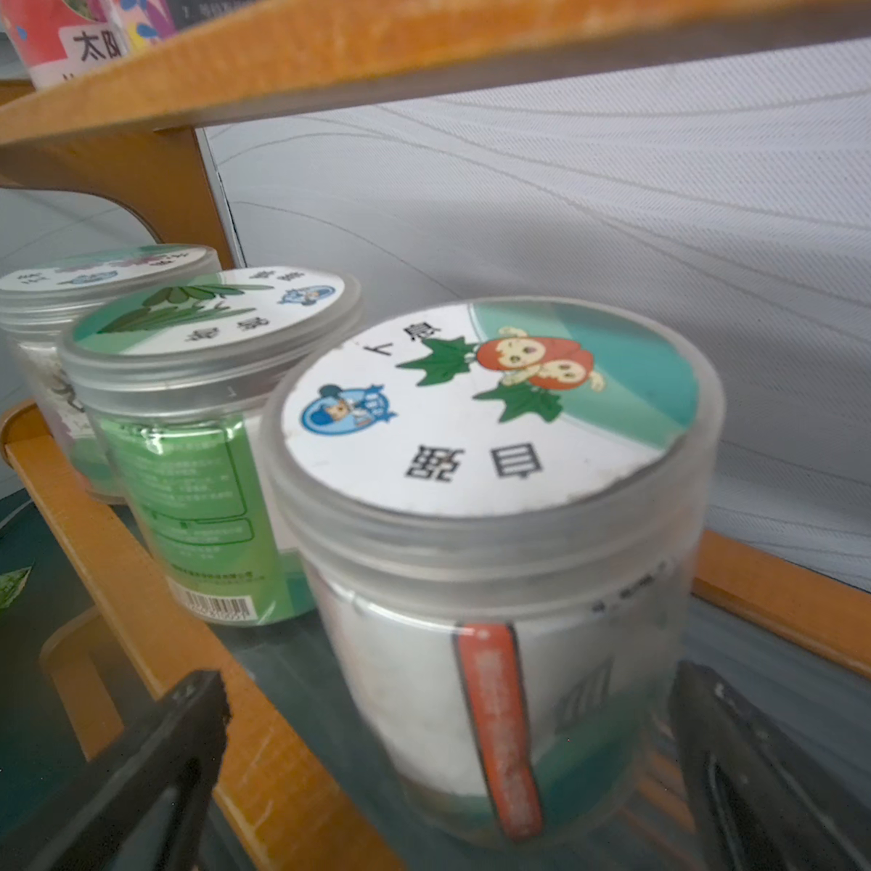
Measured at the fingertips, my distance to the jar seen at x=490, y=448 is 0.051 m.
